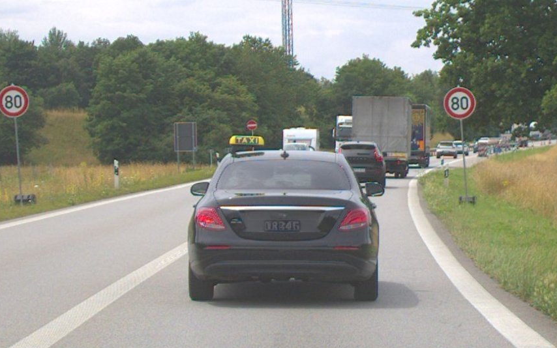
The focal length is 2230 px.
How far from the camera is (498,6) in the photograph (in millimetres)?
75789

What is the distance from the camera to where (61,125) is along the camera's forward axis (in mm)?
53339

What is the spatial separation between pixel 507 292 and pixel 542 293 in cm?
103

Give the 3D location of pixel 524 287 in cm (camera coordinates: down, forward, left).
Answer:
(119, 2358, -260)

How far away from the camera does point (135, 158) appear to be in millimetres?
69944

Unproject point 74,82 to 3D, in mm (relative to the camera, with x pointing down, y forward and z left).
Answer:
(-2178, 53597, 4879)

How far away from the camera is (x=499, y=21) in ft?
247

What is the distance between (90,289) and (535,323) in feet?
20.6

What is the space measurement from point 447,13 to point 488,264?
158ft

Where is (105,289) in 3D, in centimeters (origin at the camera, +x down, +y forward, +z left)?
(119, 2337, 181)

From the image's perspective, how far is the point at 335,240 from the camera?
65.1ft

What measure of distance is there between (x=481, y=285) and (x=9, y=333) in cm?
786

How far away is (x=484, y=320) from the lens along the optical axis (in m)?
19.2

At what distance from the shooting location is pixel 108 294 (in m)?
22.1

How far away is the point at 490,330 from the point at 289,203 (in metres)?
2.78

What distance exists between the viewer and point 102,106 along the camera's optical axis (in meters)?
53.6

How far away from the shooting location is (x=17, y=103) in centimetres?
5299
